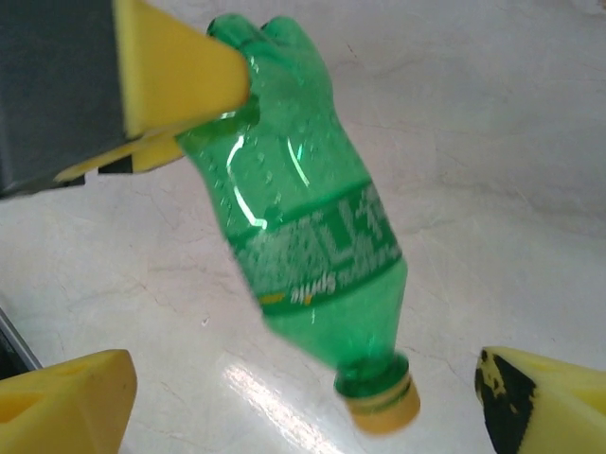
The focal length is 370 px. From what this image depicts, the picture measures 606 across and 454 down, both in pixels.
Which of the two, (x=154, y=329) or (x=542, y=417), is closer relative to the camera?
(x=542, y=417)

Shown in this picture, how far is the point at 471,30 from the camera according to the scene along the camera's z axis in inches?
11.48

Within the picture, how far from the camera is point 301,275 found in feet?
0.402

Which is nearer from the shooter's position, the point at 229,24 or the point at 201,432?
the point at 229,24

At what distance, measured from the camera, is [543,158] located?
0.813 ft

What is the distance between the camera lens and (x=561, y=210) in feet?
0.773

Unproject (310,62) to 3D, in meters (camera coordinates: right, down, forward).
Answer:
(0.004, -0.055, 0.124)

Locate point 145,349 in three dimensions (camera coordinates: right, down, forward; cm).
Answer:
(-14.9, 11.8, 36.1)

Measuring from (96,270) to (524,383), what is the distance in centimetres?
44.3

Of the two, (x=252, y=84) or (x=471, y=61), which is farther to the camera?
(x=471, y=61)

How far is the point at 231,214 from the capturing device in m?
0.128

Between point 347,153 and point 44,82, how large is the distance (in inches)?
3.40

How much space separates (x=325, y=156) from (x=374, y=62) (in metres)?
0.242

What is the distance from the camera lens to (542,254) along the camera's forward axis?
23.5 cm

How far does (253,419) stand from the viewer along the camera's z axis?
294 millimetres

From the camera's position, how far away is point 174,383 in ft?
1.101

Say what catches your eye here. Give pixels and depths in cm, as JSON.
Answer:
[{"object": "yellow cap", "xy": [383, 401], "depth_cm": 13.8}, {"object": "green bottle", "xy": [303, 227], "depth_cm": 12.0}]

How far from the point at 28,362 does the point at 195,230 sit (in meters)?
0.270
